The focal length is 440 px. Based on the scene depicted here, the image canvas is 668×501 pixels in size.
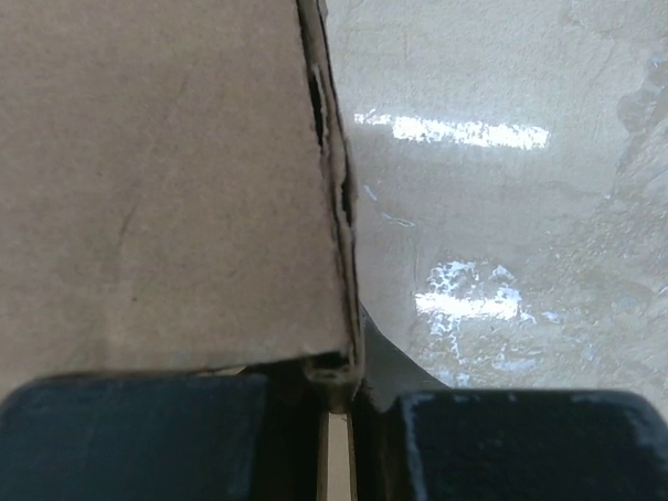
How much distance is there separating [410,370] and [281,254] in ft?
0.13

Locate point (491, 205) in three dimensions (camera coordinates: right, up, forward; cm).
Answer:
(7.7, 2.2, 21.2)

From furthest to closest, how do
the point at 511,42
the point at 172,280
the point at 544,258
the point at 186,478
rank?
the point at 544,258 > the point at 511,42 > the point at 172,280 > the point at 186,478

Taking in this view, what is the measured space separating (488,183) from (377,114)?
0.06 metres

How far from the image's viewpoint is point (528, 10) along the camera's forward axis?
19.1 centimetres

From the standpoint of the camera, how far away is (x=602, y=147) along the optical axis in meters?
0.20

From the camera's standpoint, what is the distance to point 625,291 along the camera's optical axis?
21.7 cm

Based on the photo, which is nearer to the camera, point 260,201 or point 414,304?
point 260,201

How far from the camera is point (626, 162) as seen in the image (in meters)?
0.20

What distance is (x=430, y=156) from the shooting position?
0.21 metres

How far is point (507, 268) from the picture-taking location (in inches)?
8.58

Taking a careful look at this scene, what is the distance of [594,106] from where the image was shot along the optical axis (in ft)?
0.65

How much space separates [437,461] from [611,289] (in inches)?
9.06

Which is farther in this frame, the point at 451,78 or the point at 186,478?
the point at 451,78

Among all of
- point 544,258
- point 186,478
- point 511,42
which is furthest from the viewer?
point 544,258

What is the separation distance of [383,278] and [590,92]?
13.0 centimetres

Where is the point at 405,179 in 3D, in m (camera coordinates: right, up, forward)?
(0.035, 0.035, 0.211)

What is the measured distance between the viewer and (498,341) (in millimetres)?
227

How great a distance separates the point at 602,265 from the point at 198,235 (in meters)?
0.22

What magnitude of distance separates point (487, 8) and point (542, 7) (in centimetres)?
2.4

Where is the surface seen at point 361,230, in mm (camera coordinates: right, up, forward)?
(14, 10, 218)

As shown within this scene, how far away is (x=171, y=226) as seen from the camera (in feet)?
0.20

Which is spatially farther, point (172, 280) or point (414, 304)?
point (414, 304)
